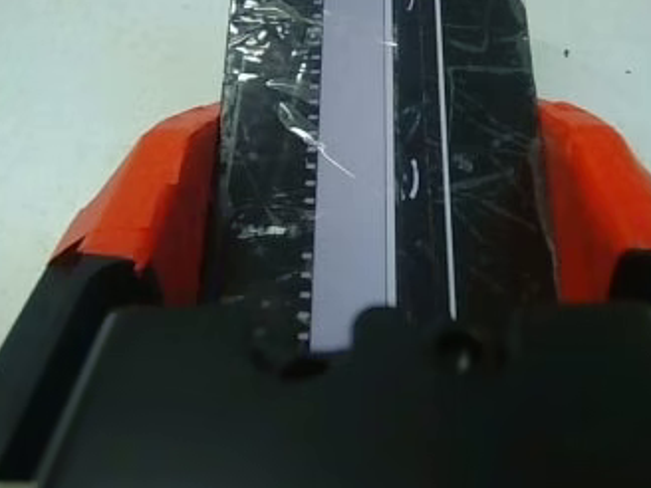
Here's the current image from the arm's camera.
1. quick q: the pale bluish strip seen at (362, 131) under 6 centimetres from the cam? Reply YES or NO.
NO.
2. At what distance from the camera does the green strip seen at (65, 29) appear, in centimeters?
Can't see any green strip.
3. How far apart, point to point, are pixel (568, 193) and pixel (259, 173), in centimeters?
5.7 centimetres.
